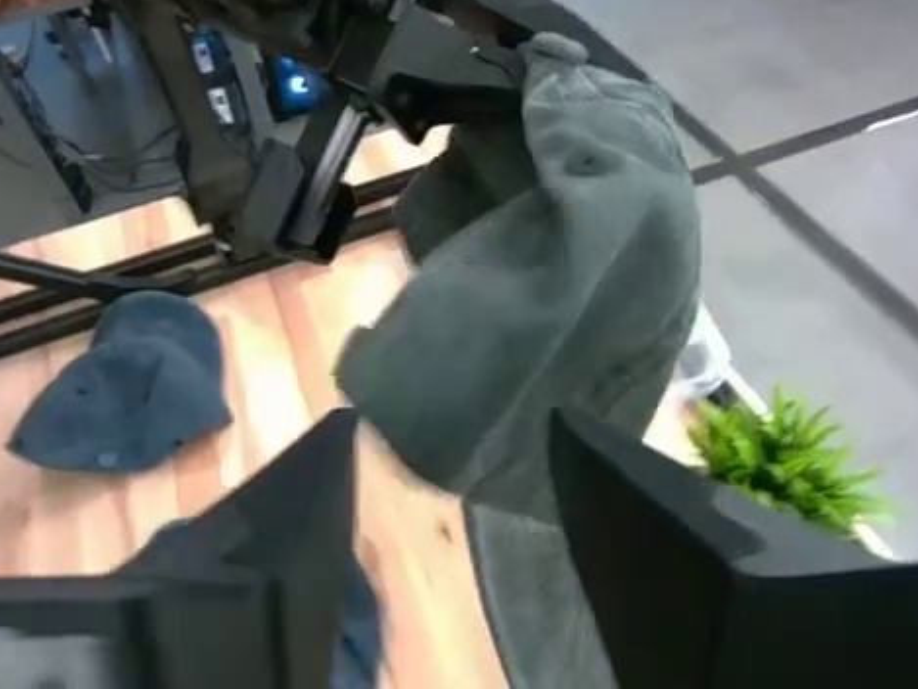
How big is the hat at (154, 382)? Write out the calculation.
Real span ≈ 19.2 cm
Opposite edges: (85, 470), (206, 317)
Apparent span = √((206 − 85)² + (470 − 317)²) = 195 px
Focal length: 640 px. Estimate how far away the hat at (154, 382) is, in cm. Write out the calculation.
Depth = focal length × real span / apparent span = 640 × 19.2 / 195 = 63.0 cm
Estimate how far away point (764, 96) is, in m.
2.24
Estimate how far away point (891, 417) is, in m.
1.46
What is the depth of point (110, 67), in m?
2.60
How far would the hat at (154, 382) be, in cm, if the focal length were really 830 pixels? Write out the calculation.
Depth = focal length × real span / apparent span = 830 × 19.2 / 195 = 81.7 cm
